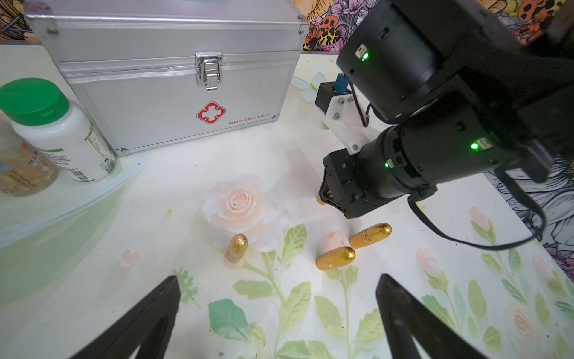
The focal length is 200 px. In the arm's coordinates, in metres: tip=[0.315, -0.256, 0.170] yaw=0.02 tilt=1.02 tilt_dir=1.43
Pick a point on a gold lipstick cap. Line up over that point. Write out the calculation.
Gold lipstick cap: at (375, 233)
Where the gripper would land: (244, 294)
Gap right in the image ≈ 0.154 m
Gap up in the image ≈ 0.063 m
Image right, in the arm's axes = (cos(yaw), sin(yaw)) = (cos(0.02), sin(0.02)) = (1.000, 0.020)
Image up, in the arm's axes = (-sin(yaw), cos(yaw)) = (-0.020, 1.000)
Move = gap right × image right + gap up × image up = 0.154 × (1.000, 0.020) + 0.063 × (-0.020, 1.000) = (0.153, 0.066) m
Goal = tip + move = (0.315, -0.256) + (0.153, 0.066) = (0.468, -0.190) m
Length of the move = √(0.153² + 0.066²) = 0.167 m
Lined up to begin with (within 0.02 m)? 0.167 ≥ 0.02, so no
